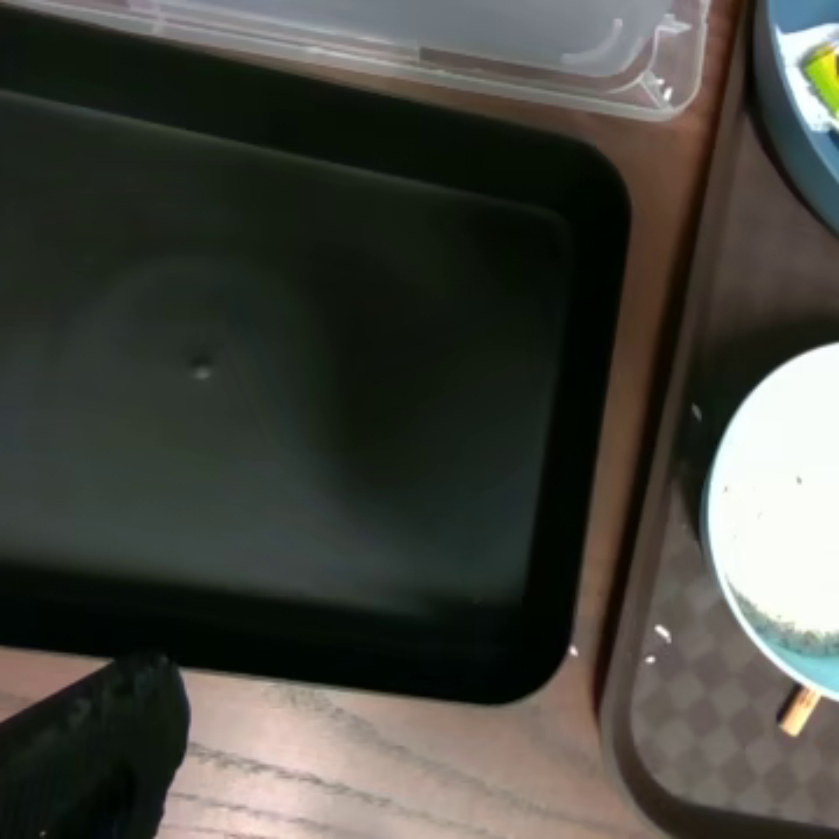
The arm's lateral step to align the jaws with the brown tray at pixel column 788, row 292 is one hundred seven millimetres right.
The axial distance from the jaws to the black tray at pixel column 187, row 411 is one hundred sixty-nine millimetres.
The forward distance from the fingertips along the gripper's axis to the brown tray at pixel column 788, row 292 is two hundred thirty-one millimetres.
